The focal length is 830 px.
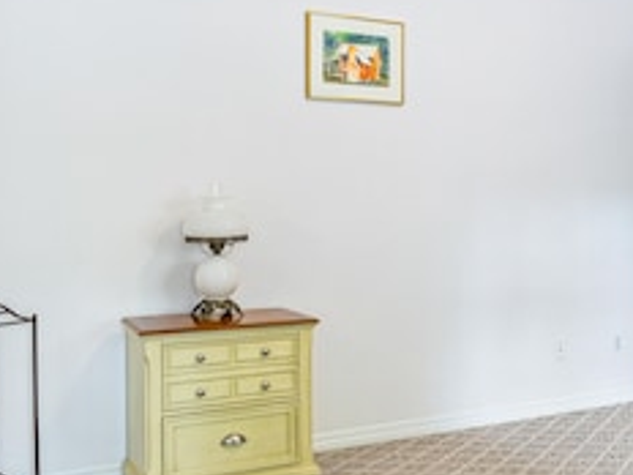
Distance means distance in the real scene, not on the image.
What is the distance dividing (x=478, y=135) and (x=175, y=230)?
66.6 inches

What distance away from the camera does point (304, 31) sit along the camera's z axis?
3.95 m

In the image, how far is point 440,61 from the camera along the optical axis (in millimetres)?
4266

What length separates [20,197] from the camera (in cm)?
350

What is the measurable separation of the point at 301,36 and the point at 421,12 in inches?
27.3

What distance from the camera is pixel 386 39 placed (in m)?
4.12

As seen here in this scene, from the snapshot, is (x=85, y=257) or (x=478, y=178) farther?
(x=478, y=178)

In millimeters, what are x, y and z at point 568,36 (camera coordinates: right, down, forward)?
(1453, -1150, 4589)

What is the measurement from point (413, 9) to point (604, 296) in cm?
200

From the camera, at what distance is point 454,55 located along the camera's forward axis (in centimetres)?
430

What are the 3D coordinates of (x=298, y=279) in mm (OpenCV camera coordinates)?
(-67, 194, 4011)

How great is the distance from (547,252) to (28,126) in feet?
8.98

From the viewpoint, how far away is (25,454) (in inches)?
140

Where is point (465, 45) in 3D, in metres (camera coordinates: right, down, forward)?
(0.80, -1.03, 4.32)

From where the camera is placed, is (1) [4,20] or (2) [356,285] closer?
(1) [4,20]

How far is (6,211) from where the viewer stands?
11.4 ft

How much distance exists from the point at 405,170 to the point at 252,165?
0.81m

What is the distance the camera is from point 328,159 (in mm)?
4037

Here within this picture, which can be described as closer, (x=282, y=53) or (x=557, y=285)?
(x=282, y=53)

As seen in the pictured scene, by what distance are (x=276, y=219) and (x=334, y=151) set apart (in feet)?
1.45

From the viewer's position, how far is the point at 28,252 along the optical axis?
3526 mm
